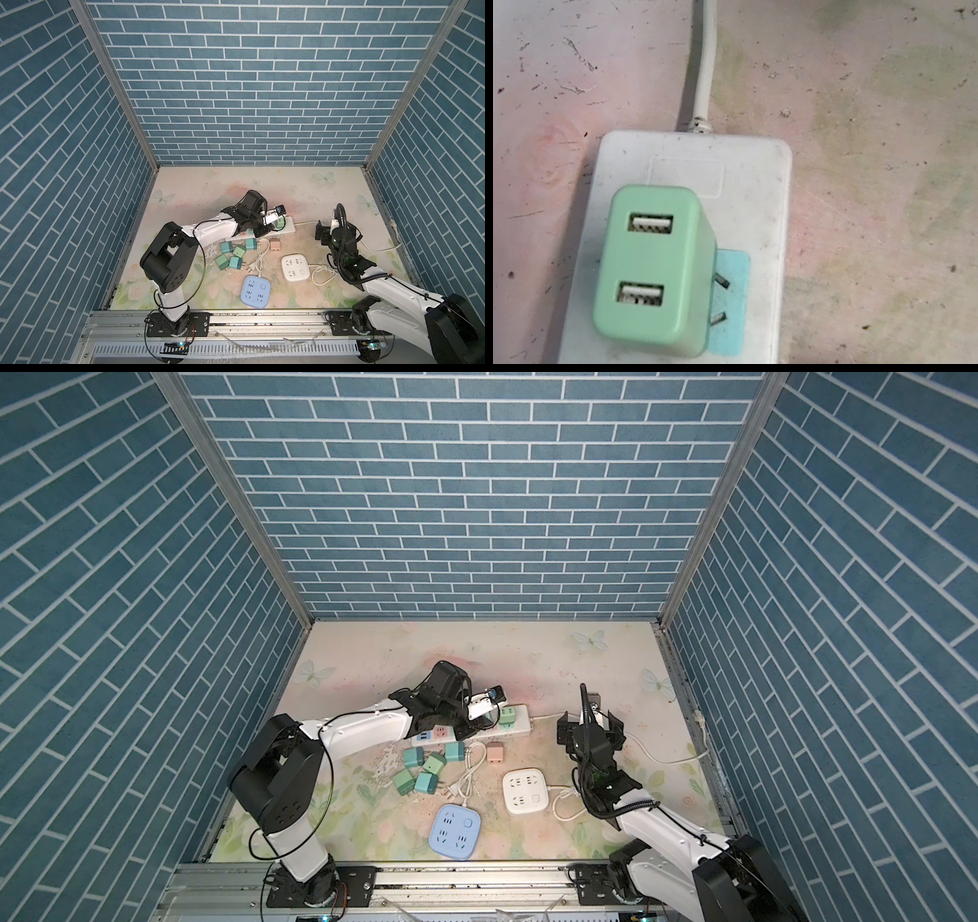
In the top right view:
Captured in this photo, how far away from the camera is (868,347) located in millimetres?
178

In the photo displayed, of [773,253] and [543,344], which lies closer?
[773,253]

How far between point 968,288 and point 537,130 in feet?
0.677

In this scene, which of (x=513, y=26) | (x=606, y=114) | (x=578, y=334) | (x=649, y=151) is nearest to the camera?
(x=578, y=334)

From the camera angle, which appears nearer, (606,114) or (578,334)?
(578,334)

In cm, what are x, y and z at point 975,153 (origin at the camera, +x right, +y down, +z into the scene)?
(9.9, -1.0, 20.1)

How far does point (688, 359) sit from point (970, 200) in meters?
0.129

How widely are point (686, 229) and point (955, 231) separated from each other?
12.4 centimetres

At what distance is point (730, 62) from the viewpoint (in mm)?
227

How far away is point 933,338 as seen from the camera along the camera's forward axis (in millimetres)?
178

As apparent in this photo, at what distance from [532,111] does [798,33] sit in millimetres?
140

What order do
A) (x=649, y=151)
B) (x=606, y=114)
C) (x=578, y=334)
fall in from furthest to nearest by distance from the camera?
(x=606, y=114) > (x=649, y=151) > (x=578, y=334)

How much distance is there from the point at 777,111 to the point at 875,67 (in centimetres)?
4.8

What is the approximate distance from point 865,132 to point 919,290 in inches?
2.63

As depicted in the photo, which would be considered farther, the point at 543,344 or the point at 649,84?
the point at 649,84

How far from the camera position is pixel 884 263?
18.8 centimetres

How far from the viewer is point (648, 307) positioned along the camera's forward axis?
11.2 centimetres

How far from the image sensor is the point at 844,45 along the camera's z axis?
8.82 inches

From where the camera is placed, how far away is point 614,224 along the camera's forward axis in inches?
4.74

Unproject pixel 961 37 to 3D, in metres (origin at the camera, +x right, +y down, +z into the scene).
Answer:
(0.100, -0.060, 0.220)

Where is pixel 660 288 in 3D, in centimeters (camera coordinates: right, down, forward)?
(-2.1, 2.7, 11.6)

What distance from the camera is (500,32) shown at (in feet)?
0.809

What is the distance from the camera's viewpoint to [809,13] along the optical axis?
23.2cm
